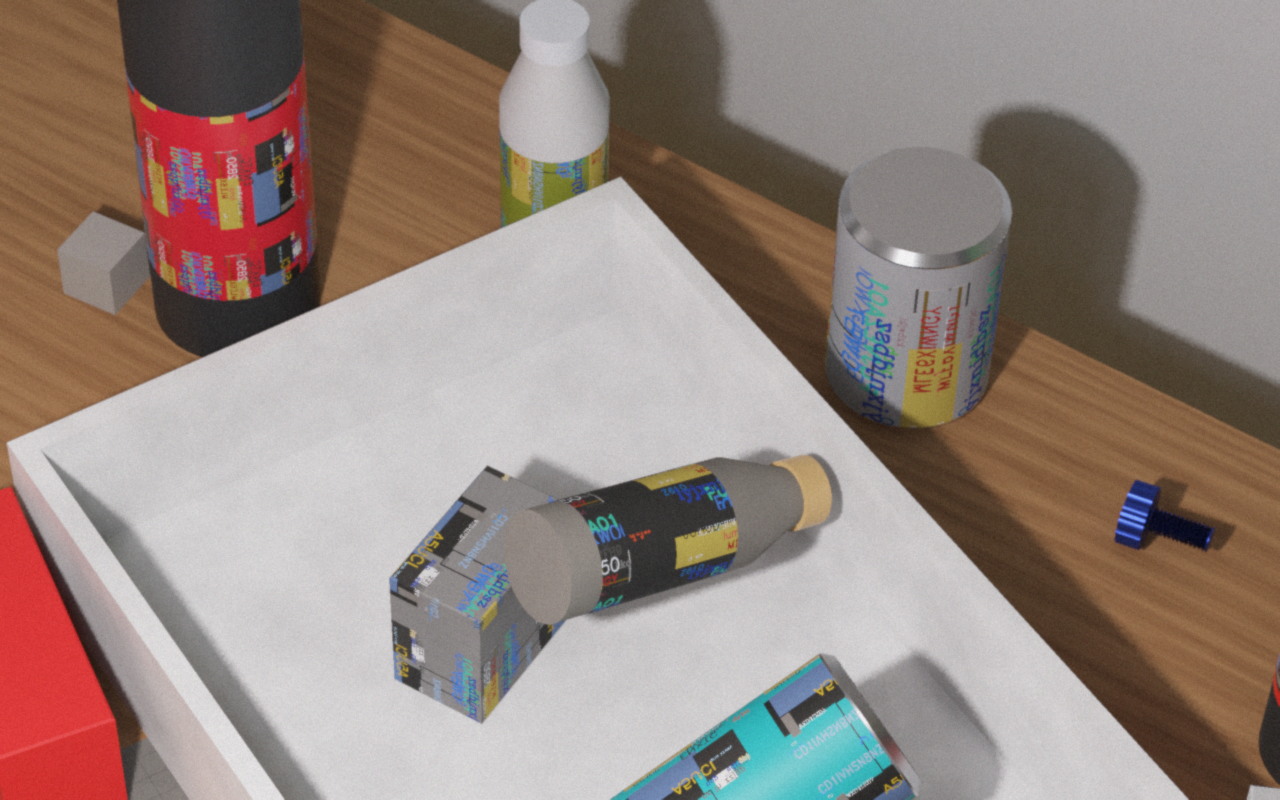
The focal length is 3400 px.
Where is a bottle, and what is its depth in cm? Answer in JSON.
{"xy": [552, 114], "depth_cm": 147.8}
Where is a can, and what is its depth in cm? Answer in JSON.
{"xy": [916, 286], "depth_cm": 144.3}
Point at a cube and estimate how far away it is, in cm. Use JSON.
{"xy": [103, 263], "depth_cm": 153.4}
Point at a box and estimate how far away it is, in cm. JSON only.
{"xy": [466, 603], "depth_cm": 135.1}
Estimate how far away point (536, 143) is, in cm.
148.7
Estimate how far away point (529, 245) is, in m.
1.490
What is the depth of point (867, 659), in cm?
142.2
